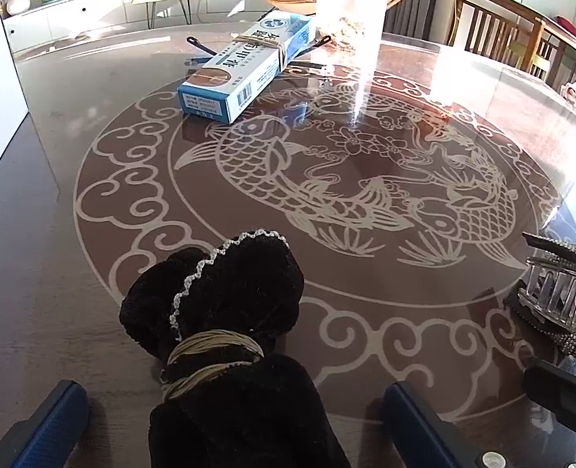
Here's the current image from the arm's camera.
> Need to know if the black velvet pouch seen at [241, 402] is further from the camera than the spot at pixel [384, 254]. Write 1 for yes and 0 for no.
0
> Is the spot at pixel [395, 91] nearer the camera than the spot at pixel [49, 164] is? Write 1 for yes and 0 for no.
0
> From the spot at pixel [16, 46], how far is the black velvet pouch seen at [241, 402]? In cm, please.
About 318.5 cm apart.
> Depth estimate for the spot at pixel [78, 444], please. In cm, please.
The camera is 8.7 cm from the spot at pixel [78, 444].
